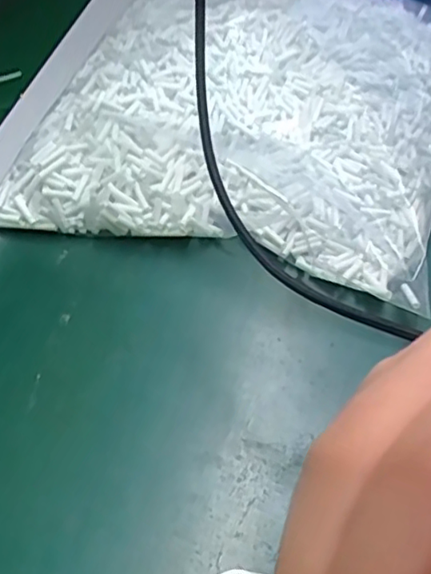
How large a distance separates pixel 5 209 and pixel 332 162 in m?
0.24

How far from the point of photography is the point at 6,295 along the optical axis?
0.42 metres

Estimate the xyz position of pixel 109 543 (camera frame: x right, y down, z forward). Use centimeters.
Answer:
(-5.8, 13.8, 31.8)

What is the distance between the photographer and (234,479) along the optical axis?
33.9cm

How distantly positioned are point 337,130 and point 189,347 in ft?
0.67

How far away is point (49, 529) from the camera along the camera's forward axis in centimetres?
32.3

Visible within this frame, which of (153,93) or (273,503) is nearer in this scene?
(273,503)

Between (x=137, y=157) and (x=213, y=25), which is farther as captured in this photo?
(x=213, y=25)

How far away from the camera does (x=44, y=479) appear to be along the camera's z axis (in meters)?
0.34

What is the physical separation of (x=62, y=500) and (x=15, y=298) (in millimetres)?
151

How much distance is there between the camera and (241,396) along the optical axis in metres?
0.37

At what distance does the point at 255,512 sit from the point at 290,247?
0.617ft

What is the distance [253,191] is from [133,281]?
0.11m

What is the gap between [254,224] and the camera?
1.453 feet

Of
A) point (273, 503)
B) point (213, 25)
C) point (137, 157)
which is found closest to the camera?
point (273, 503)

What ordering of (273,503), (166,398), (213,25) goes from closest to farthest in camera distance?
(273,503) < (166,398) < (213,25)

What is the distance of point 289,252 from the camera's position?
432mm

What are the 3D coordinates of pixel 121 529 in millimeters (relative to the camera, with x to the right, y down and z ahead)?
(-52, 133, 323)

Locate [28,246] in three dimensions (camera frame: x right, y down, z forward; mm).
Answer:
(-139, -29, 453)

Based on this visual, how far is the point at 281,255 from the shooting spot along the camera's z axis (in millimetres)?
433

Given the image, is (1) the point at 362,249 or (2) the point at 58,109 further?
(2) the point at 58,109

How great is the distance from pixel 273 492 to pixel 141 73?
342 millimetres

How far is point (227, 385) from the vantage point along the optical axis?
0.38m
